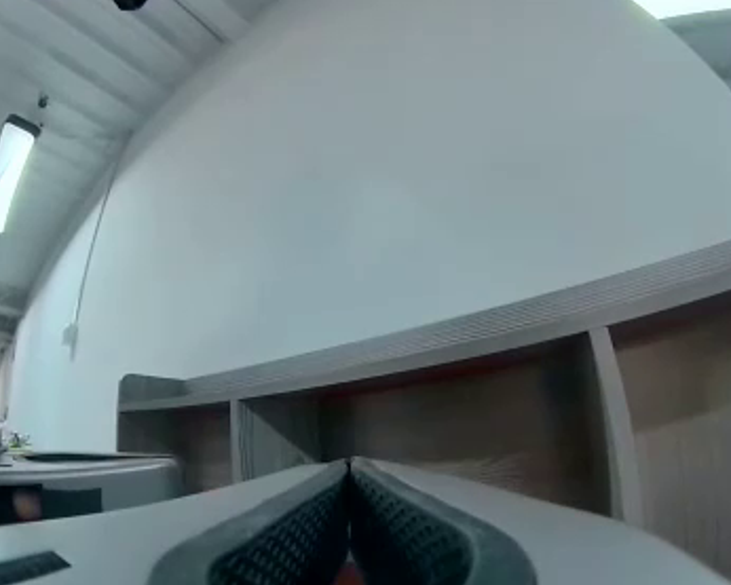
Give me the depth of the spot at <349, 170>.
Options: 153.9 in | 19.6 in | 77.5 in | 39.0 in
19.6 in

How far does the camera sit from the shelf at <522, 334>?
Options: 7.6 in | 4.3 in
7.6 in

In this picture, how far from the camera is the spot at <129, 349>?
Options: 19.0 in | 12.6 in | 42.9 in | 28.5 in
28.5 in

Camera-wise, the spot at <83, 431> or the spot at <326, 303>, which is closer?
Options: the spot at <326, 303> | the spot at <83, 431>
the spot at <326, 303>

am i right that the spot at <368, 313> is further from camera than the spot at <94, 402>
Options: Yes | No
No

